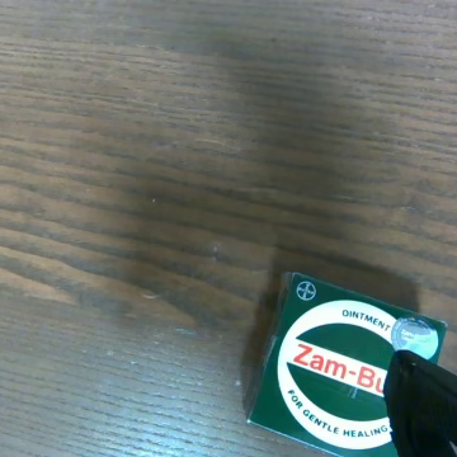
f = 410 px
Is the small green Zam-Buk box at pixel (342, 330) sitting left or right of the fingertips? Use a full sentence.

The small green Zam-Buk box at pixel (342, 330) lies to the gripper's right.

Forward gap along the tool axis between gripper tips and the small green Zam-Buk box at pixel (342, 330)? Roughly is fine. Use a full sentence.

The forward offset of the small green Zam-Buk box at pixel (342, 330) from the gripper's fingertips along the approach axis is 59mm.

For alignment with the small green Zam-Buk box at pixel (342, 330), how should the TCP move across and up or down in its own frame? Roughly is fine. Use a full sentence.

To center the small green Zam-Buk box at pixel (342, 330) on the tool axis, the gripper moves 66mm right and 36mm down.

